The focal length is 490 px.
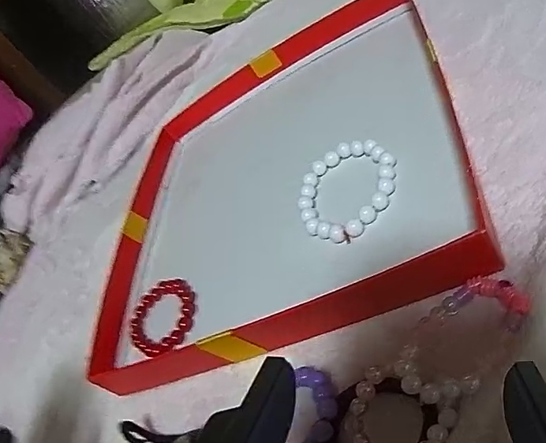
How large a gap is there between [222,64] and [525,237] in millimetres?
484

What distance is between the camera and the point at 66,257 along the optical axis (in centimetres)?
56.6

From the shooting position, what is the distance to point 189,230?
363mm

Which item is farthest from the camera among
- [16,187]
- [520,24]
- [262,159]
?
[16,187]

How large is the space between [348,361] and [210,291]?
0.12 m

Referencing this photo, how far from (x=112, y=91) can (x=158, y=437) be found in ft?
1.74

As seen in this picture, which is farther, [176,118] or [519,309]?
[176,118]

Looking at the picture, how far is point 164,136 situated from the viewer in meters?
0.47

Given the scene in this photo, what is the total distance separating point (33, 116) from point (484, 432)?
3.482 feet

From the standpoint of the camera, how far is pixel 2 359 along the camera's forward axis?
572mm

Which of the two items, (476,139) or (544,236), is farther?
(476,139)

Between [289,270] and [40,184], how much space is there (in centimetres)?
64.5

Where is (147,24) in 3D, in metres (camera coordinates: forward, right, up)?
(0.763, -0.227, 0.329)

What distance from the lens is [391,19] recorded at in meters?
0.36

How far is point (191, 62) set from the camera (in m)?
0.66

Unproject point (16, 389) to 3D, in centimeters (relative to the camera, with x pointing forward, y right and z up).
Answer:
(47.6, -30.5, -18.0)

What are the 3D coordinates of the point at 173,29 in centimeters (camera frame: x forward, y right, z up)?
(72.0, -17.1, 30.0)

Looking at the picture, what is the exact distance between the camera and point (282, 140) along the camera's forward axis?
0.35 meters

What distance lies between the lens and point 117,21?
108.4 centimetres

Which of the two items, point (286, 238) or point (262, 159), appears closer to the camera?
point (286, 238)

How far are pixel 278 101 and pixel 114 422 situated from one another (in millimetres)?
276

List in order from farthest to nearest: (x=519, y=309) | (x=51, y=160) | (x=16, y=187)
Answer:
(x=16, y=187)
(x=51, y=160)
(x=519, y=309)

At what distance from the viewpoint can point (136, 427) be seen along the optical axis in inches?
10.37
